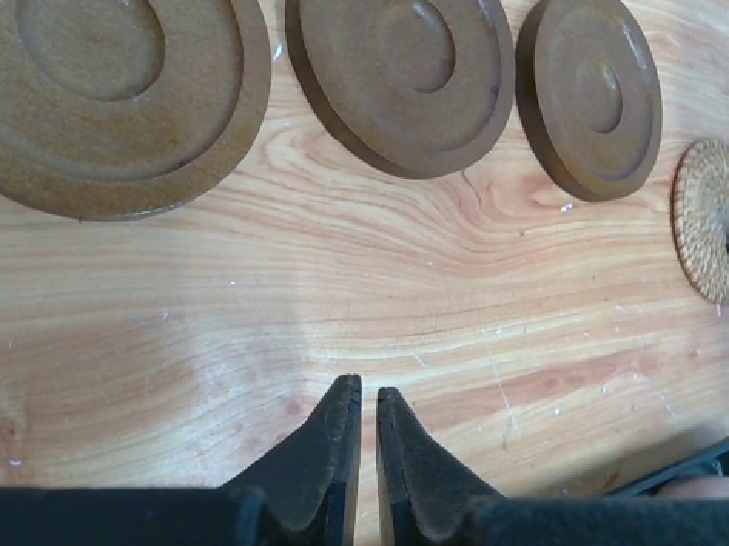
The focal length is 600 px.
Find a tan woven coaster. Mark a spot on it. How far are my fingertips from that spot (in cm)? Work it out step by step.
Where the fingertips would meet: at (365, 393), depth ~ 14.9 cm
Tan woven coaster: at (717, 208), depth ~ 38.7 cm
Ahead = object depth - fingertip depth = 38.7 - 14.9 = 23.8 cm
Right of the fingertips ~ 22.7 cm
Down from the fingertips ~ -9.0 cm
Distance = sqrt(ahead**2 + right**2 + down**2) = sqrt(23.8**2 + 22.7**2 + (-9.0)**2) = 34.1 cm
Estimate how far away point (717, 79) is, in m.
0.397
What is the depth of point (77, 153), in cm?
17.0
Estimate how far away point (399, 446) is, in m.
0.099
